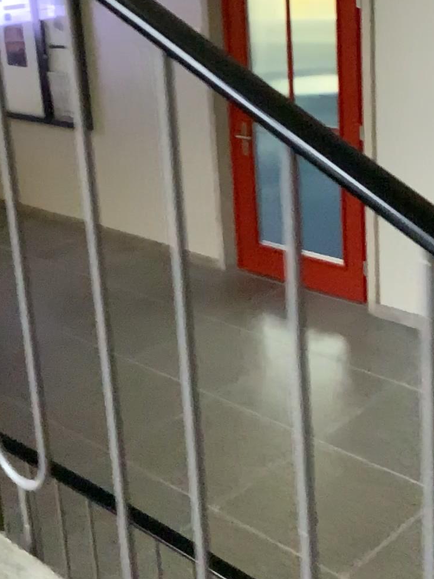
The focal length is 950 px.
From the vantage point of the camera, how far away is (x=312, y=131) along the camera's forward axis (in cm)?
83

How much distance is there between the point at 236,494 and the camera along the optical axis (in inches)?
155

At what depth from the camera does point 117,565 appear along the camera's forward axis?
2509 mm

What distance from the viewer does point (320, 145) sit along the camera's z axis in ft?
2.70

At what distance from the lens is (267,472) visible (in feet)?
13.1

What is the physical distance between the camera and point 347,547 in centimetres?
356

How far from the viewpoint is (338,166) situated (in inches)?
31.3
